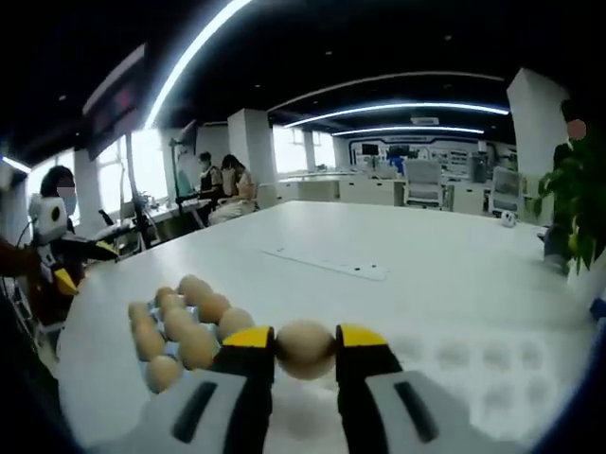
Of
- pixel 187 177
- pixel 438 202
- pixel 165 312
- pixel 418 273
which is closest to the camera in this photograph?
pixel 165 312

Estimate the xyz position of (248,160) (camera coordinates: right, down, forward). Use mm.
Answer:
(-1210, -1562, 3887)

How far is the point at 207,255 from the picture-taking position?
18.87 inches

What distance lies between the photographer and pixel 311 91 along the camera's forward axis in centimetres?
334.1

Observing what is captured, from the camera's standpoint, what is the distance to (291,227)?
0.65 meters

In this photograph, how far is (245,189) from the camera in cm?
215.1

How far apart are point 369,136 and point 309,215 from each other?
262.18 inches

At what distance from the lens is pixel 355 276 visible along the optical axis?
0.33m

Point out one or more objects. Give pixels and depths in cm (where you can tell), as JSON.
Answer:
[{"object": "blue egg tray", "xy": [173, 348], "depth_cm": 14.4}, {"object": "white tray", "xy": [473, 361]}, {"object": "light brown egg", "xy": [305, 348], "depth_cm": 9.4}]

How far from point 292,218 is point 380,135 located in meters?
6.79

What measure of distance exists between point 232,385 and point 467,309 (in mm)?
292

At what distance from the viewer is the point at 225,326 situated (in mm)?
173

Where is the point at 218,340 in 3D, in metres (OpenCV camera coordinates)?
(-0.093, 0.113, 0.175)

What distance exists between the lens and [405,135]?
5.65 meters

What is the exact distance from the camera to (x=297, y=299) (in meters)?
0.29

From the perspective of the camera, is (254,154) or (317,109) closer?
(254,154)

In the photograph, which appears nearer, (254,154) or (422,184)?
(422,184)

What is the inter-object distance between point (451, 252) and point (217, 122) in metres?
5.43
